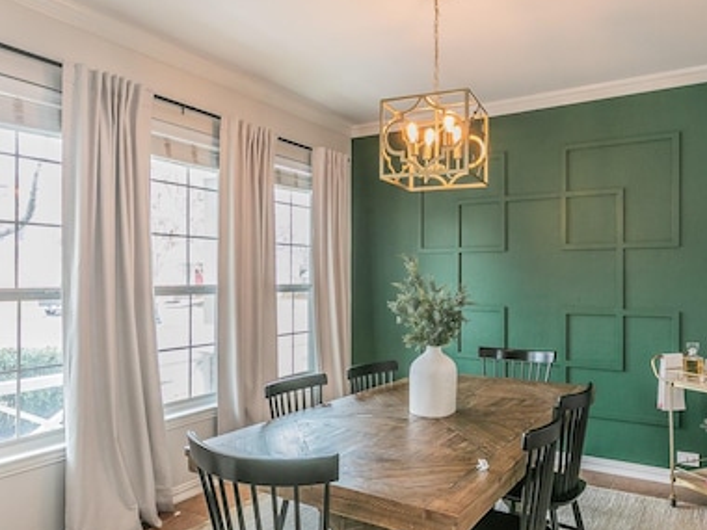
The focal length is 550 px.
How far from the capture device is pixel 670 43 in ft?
10.5

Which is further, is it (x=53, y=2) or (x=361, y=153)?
(x=361, y=153)

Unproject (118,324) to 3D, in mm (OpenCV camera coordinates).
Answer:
(-1290, 330, 3119)

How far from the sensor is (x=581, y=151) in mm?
4041

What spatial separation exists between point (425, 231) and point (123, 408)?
276 cm

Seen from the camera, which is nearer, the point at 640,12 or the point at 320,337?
the point at 640,12

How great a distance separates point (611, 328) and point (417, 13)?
8.41 feet

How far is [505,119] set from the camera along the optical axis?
4392mm

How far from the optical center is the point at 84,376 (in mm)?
2899

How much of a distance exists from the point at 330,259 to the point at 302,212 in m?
0.46

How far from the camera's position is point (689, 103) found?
3.64 meters

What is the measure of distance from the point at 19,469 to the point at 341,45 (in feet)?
9.45

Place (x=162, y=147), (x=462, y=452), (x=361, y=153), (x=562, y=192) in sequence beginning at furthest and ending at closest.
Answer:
(x=361, y=153) → (x=562, y=192) → (x=162, y=147) → (x=462, y=452)

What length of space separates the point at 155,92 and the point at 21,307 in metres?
1.45

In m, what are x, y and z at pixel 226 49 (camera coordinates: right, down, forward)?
(-0.78, -1.35, 3.49)

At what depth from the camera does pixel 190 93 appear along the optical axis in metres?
3.62

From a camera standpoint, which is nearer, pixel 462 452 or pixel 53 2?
pixel 462 452

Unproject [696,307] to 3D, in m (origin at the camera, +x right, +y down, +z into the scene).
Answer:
(2.35, 0.29, 3.60)

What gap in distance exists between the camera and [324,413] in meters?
2.55

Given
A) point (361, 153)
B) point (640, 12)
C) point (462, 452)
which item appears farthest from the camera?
point (361, 153)

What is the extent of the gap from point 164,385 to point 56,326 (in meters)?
0.81

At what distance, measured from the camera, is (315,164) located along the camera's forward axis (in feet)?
15.2

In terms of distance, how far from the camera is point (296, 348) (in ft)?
15.1
